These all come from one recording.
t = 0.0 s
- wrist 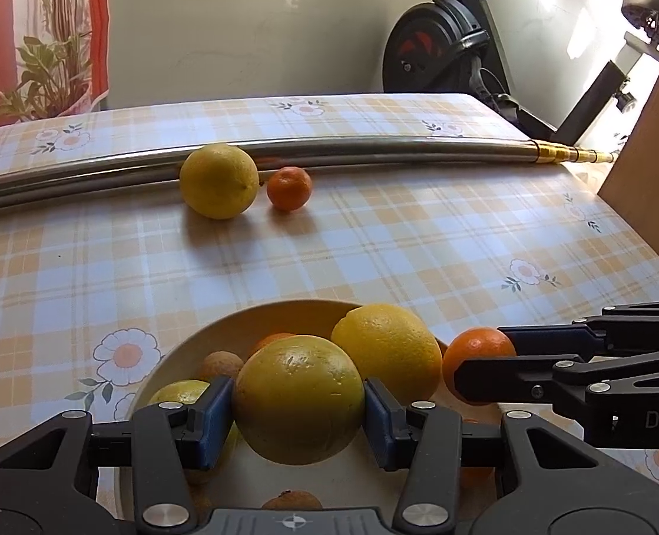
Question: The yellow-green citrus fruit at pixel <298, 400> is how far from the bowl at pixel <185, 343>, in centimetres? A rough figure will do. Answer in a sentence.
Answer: It comes to 11 centimeters.

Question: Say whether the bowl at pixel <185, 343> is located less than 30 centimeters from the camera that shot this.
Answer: Yep.

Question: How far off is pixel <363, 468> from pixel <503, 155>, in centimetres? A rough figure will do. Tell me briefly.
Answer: Just about 41 centimeters.

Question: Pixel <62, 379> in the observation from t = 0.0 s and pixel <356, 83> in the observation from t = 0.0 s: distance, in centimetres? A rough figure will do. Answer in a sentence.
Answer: It comes to 161 centimeters.

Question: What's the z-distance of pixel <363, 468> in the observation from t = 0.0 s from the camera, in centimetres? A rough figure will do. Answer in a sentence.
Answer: Pixel <363, 468> in the observation from t = 0.0 s sits about 21 centimeters away.

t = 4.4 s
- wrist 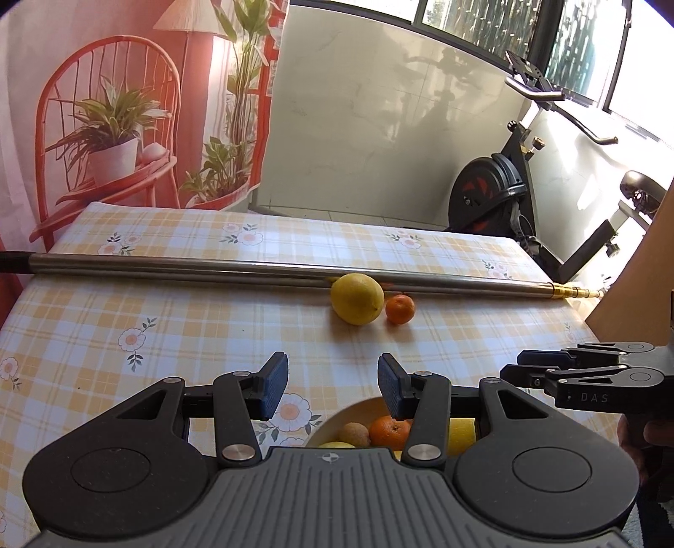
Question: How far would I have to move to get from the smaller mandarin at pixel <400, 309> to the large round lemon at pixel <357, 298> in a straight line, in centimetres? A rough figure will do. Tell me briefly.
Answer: Best guess: 6 centimeters.

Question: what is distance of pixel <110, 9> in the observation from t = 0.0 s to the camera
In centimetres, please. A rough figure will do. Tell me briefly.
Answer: 103 centimeters or so.

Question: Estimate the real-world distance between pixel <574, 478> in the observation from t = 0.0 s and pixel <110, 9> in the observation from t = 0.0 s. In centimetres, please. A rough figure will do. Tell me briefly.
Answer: Around 143 centimeters.

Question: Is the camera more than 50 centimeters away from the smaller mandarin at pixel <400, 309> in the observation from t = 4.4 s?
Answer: Nope.

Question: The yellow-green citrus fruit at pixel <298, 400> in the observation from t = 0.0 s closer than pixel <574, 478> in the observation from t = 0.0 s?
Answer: Nope.

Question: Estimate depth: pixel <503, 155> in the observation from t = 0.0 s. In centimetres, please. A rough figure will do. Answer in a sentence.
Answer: That's 48 centimeters.

